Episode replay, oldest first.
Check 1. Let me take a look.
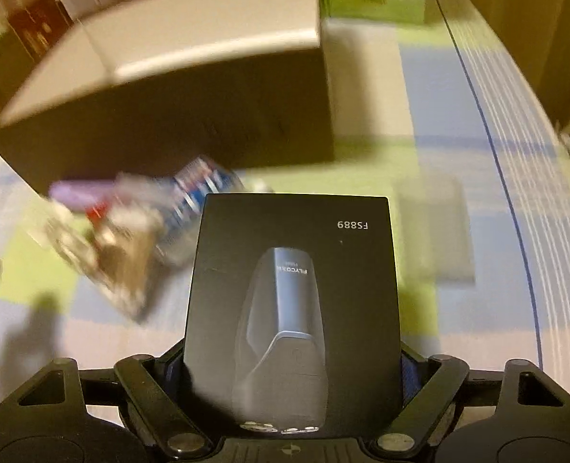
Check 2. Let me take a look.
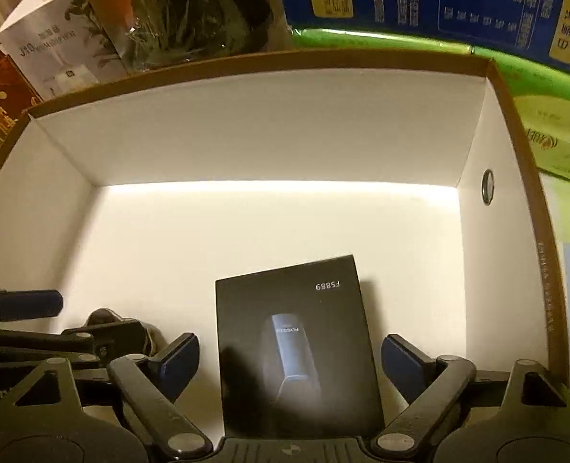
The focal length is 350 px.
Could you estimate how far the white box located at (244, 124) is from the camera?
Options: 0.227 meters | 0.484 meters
0.227 meters
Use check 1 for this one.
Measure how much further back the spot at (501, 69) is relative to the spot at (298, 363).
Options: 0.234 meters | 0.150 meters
0.234 meters
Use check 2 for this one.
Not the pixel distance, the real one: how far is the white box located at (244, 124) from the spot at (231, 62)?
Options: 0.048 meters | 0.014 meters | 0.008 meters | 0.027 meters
0.048 meters
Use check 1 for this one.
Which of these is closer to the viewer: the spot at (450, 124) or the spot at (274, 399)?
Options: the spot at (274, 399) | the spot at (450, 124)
the spot at (274, 399)
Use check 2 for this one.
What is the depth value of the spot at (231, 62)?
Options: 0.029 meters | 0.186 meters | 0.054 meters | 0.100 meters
0.186 meters
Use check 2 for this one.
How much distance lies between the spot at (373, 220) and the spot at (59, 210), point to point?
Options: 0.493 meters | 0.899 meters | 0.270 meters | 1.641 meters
0.270 meters
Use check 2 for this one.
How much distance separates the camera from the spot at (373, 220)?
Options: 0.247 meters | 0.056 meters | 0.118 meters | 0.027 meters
0.247 meters
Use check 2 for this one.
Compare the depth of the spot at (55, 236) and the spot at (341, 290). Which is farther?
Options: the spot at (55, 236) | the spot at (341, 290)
the spot at (55, 236)
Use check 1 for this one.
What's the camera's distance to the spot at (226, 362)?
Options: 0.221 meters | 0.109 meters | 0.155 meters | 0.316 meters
0.109 meters
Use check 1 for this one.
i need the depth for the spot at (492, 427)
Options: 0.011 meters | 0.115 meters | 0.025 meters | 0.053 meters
0.053 meters
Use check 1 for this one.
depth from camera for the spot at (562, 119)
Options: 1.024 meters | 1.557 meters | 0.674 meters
0.674 meters
